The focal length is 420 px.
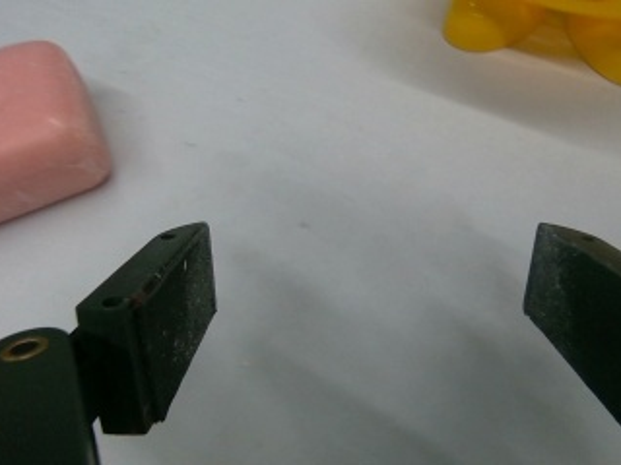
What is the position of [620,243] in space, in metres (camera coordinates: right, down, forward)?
(0.094, 0.003, 0.122)

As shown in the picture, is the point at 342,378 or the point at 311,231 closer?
the point at 342,378

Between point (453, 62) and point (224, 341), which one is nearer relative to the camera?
point (224, 341)

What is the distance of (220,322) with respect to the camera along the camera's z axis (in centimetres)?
12.0

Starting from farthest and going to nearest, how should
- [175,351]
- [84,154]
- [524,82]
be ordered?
1. [524,82]
2. [84,154]
3. [175,351]

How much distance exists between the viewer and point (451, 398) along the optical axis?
0.10 m

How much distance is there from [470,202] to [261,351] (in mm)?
79

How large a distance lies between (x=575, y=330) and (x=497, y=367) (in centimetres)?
3.5

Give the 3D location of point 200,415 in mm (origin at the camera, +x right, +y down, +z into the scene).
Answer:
(-27, 46, 108)

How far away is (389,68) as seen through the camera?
0.17 meters

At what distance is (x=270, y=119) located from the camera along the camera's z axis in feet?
0.52

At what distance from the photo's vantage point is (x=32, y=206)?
0.14 m

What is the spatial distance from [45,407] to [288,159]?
0.11m

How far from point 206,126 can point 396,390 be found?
4.41 inches

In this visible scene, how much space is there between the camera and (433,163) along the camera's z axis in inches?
5.57

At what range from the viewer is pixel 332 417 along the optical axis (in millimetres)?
105

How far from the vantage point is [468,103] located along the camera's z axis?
154 mm
